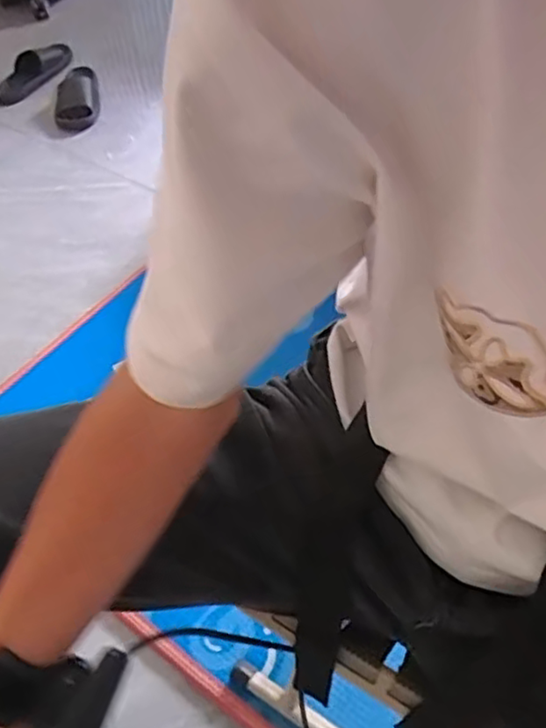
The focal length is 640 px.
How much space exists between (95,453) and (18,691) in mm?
139

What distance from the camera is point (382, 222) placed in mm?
239

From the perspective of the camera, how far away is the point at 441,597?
15.29 inches

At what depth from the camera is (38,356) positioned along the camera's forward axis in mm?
1123

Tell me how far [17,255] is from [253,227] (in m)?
1.182

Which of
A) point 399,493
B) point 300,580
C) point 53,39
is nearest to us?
point 399,493

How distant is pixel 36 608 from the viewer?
0.344m

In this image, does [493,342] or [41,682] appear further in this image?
[41,682]

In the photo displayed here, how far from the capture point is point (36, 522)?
34.5 centimetres

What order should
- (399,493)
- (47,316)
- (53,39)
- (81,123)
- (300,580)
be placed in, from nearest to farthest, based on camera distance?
(399,493), (300,580), (47,316), (81,123), (53,39)

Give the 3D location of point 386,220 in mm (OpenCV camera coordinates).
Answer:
(41, -52, 239)

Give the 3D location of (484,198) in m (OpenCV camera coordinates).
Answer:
(0.069, -0.054, 0.215)

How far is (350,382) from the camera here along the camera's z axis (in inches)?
16.89

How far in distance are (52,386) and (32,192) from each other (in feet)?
1.941

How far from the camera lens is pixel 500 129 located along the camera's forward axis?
19.4cm

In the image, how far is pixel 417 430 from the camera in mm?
355

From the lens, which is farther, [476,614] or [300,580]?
[300,580]

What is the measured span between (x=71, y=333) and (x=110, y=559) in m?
0.867

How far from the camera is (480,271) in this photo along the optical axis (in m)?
0.236

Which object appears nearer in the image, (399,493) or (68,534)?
(68,534)

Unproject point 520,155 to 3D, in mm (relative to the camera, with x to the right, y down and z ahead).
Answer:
(74, -63, 199)

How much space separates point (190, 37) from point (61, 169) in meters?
1.468

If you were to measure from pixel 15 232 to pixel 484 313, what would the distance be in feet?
4.211
